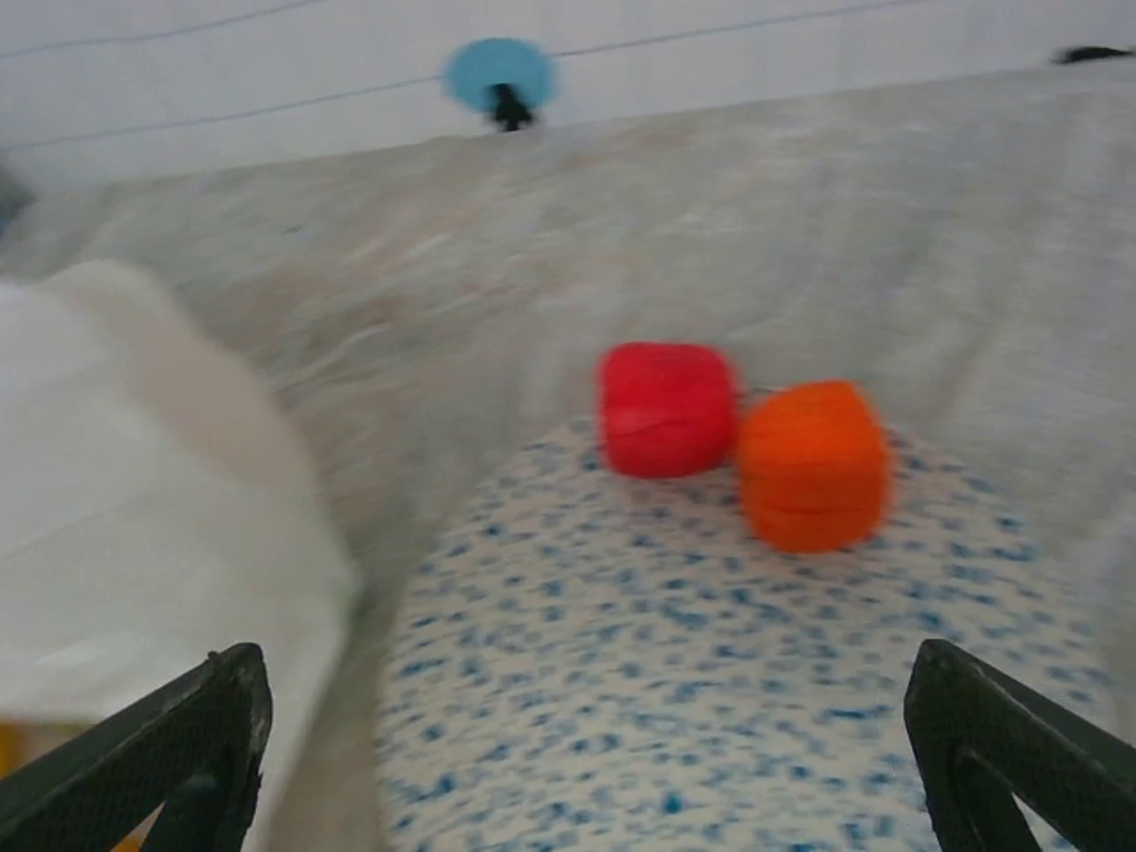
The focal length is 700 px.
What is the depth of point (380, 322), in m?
0.43
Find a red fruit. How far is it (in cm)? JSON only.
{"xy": [666, 409], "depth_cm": 26.7}
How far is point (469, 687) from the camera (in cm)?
27.8
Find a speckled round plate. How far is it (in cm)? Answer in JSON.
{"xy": [710, 712], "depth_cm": 24.9}
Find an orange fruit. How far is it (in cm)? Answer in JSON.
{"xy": [815, 465], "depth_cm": 23.5}
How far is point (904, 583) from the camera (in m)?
0.26
